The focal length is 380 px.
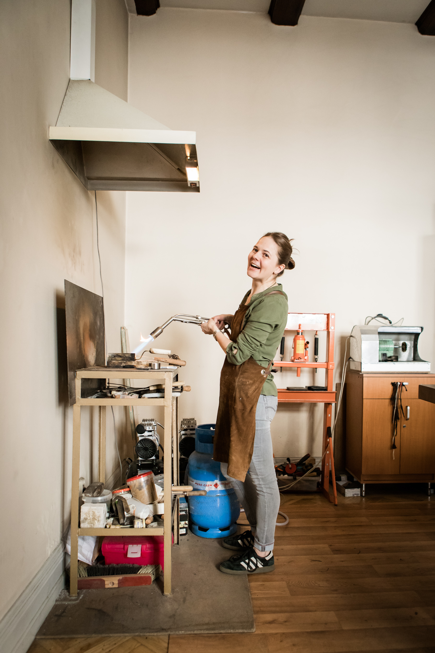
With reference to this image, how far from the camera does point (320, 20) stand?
11.4ft

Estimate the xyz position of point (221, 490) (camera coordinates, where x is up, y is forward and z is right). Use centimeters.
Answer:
(-92, 215, 2)

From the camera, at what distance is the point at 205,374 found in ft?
10.9

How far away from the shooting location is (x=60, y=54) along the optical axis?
5.88 feet

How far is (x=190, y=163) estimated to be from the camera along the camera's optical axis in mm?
1974

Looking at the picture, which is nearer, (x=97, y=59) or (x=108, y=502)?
(x=108, y=502)

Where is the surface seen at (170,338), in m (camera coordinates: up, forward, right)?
(-0.11, 3.29, -0.40)

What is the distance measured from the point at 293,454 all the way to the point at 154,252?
2.13 meters

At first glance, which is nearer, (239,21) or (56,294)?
(56,294)

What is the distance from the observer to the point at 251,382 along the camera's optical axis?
5.78ft

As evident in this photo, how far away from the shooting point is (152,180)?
2.25 metres

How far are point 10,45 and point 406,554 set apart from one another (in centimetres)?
285

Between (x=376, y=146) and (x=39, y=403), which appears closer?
(x=39, y=403)

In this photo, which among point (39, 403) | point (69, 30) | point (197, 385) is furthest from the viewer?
point (197, 385)

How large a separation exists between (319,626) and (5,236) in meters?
1.86

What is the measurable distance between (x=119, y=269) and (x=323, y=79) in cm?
250

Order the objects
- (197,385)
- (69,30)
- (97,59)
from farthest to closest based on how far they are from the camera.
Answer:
(197,385)
(97,59)
(69,30)

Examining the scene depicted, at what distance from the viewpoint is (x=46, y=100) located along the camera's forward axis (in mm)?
1615

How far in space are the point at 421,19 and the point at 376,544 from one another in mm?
4271

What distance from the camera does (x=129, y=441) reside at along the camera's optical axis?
10.4 feet

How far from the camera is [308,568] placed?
190cm

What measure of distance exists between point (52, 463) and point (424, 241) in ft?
11.2

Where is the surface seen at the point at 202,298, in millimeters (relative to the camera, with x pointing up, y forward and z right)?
(245, 3322, -129)
